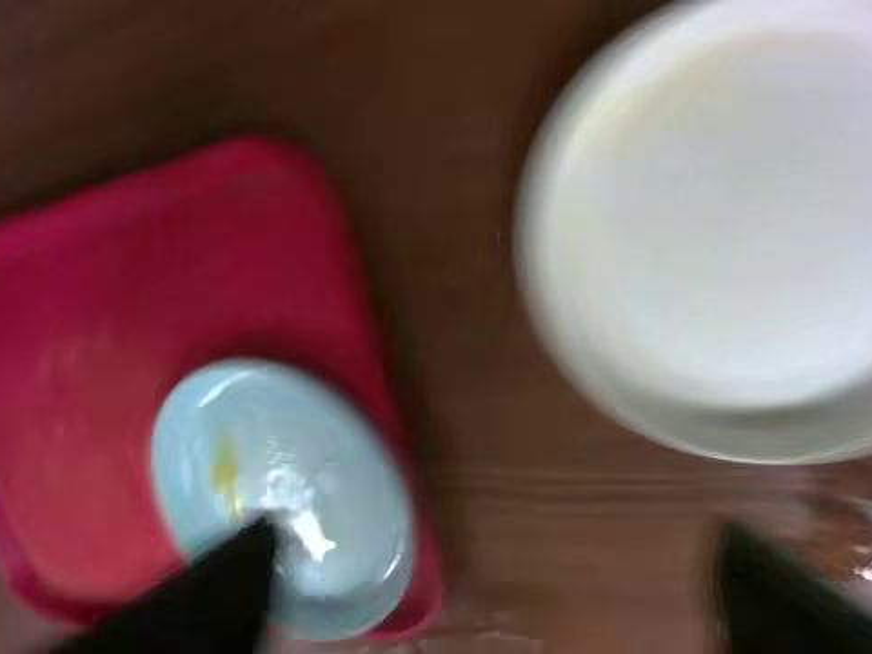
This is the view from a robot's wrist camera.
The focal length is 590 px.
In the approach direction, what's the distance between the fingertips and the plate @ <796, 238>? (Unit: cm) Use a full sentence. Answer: The approach depth from the fingertips to the plate @ <796, 238> is about 16.4 centimetres.
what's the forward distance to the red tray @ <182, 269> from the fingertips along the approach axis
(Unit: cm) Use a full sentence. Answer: Ignoring sideways offset, the red tray @ <182, 269> is ahead of the fingertips along the approach axis by 26.7 centimetres.
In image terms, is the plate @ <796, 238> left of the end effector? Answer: Nope.
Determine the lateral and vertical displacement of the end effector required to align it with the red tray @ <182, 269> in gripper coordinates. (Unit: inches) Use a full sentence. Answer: The sideways and vertical offset from the gripper's axis to the red tray @ <182, 269> is 7.6 inches to the left and 1.8 inches down.
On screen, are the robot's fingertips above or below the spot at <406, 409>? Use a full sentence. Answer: The robot's fingertips appear below the spot at <406, 409> in the image.
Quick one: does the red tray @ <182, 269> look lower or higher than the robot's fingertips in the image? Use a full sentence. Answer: In the image, the red tray @ <182, 269> appears higher than the robot's fingertips.
